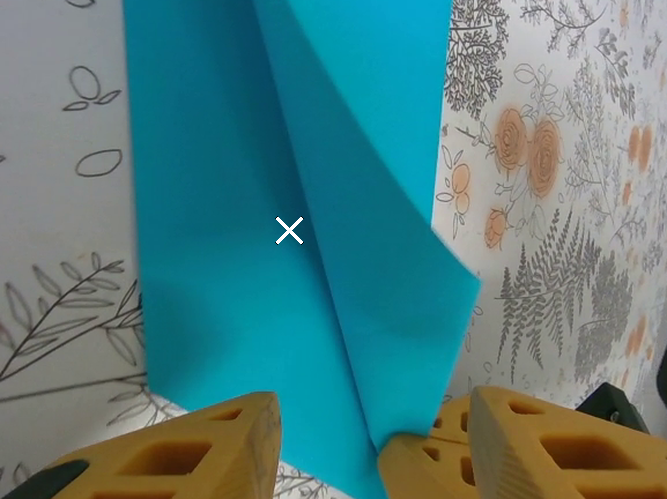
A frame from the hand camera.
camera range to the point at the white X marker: 11.5 cm.
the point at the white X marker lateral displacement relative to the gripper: 2.1 cm to the left.
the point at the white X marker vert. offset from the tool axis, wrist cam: 2.5 cm up.
